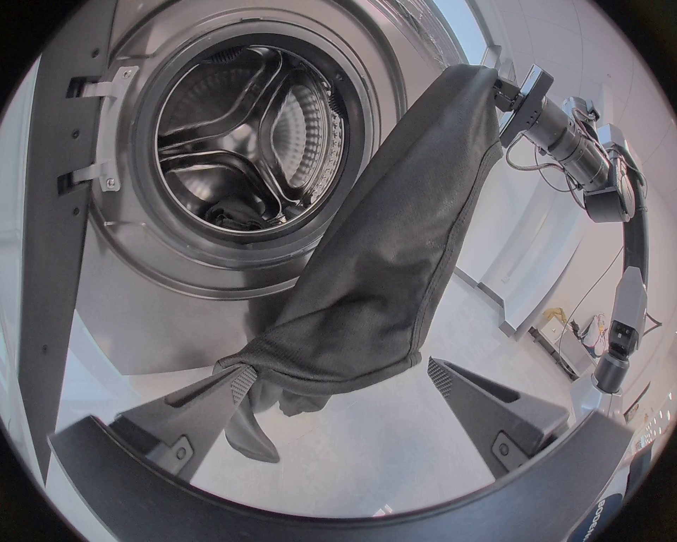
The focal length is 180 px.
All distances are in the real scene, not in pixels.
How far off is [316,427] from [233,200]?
55.3 cm

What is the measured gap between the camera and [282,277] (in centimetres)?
32.2

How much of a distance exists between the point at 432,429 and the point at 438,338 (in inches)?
19.57

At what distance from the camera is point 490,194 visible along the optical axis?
1.62 m

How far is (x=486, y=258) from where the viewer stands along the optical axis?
1821 mm

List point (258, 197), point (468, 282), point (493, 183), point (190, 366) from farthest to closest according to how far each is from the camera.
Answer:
point (468, 282) → point (493, 183) → point (258, 197) → point (190, 366)

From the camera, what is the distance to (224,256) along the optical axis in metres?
0.23

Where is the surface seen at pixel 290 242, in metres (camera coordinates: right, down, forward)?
(-0.078, -0.046, 0.295)

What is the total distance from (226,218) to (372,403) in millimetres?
588

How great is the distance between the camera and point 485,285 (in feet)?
6.71

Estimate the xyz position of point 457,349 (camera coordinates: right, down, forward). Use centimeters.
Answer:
(62.5, 41.3, 81.1)

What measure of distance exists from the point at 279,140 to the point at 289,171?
9.8 centimetres

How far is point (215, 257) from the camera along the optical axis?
0.739 feet

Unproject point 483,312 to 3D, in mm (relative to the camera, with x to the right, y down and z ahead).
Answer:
(1424, 407, 1472)

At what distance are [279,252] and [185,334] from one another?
0.23 meters

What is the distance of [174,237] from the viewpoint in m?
0.18

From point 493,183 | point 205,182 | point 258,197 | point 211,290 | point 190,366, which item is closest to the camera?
point 211,290

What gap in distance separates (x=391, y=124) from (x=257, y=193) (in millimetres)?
389

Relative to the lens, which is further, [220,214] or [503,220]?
[503,220]

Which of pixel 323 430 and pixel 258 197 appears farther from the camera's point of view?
pixel 258 197

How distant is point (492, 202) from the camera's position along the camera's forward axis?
163.0 centimetres

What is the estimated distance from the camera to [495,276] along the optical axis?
6.346 feet

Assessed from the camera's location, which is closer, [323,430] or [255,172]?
[323,430]
